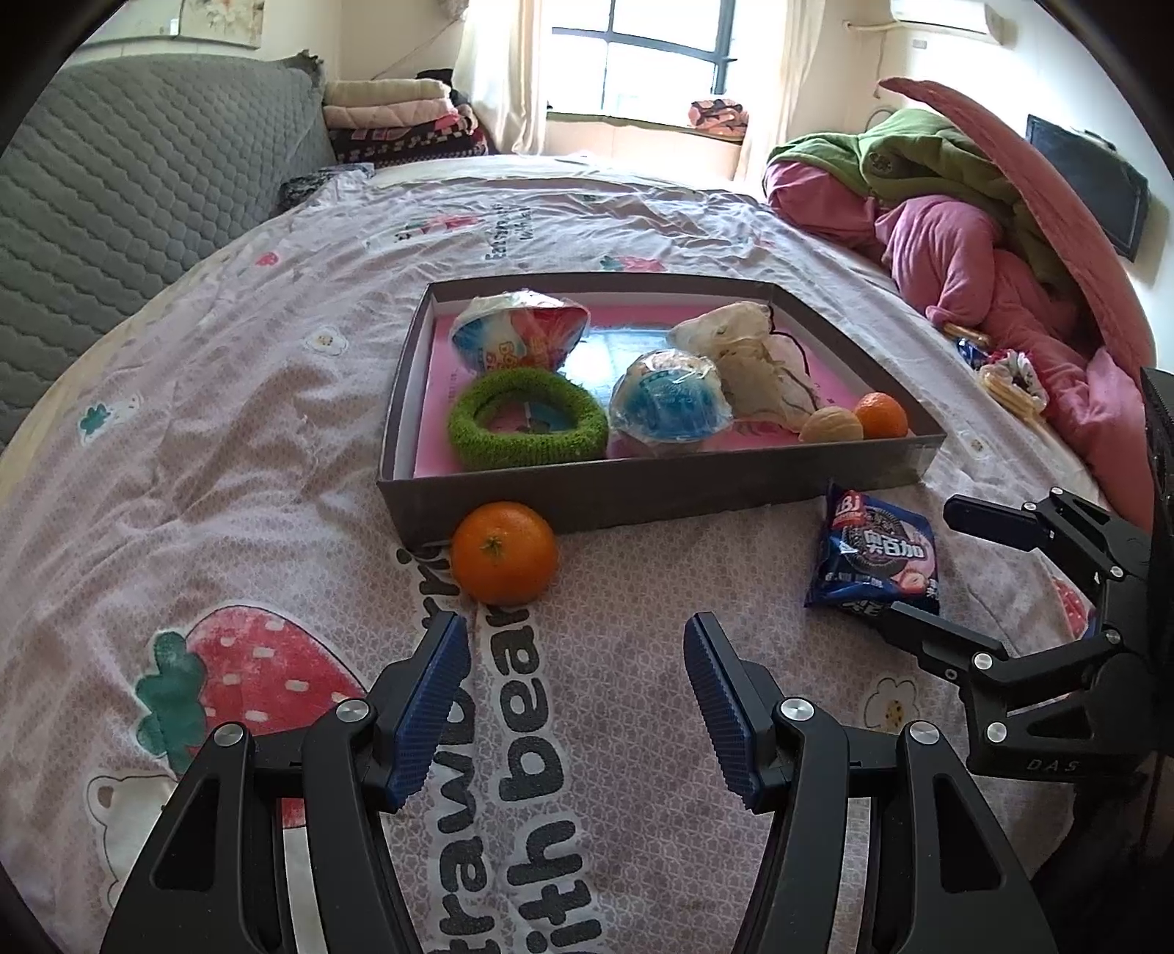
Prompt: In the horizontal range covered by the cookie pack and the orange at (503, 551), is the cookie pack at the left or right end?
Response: right

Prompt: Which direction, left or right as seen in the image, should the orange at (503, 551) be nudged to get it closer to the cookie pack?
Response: right

